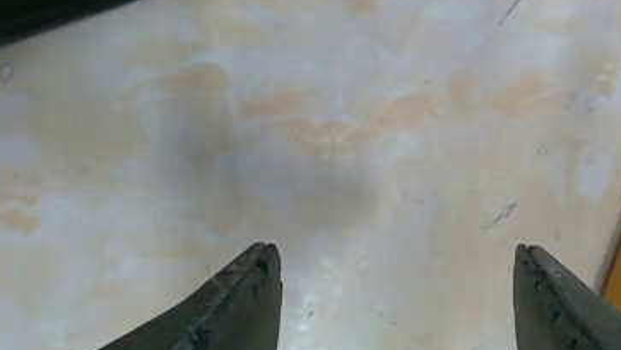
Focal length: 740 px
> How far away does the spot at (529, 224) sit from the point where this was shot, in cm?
19.6 cm from the camera.
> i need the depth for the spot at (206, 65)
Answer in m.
About 0.160 m.
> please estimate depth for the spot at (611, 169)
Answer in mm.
The camera is 203 mm from the spot at (611, 169).
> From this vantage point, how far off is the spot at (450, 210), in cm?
18.6 cm, roughly.
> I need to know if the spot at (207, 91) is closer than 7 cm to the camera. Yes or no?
no
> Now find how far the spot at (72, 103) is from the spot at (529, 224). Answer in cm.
That's roughly 11.8 cm.
